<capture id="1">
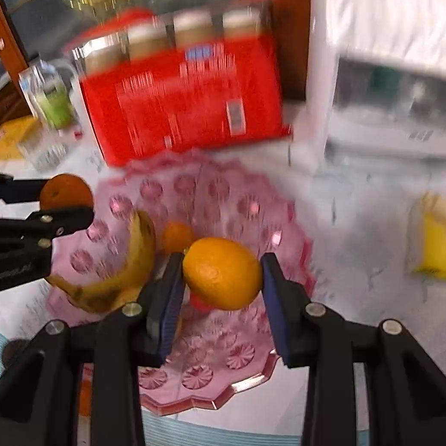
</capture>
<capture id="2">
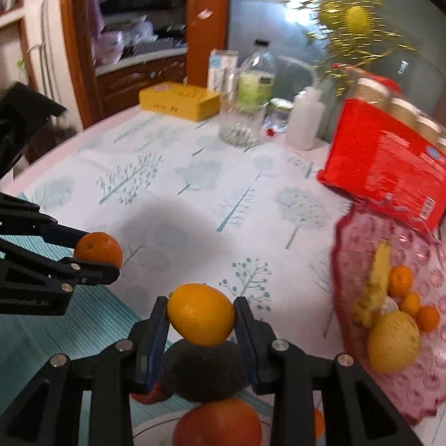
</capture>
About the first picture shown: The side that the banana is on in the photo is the left.
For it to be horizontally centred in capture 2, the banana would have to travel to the left.
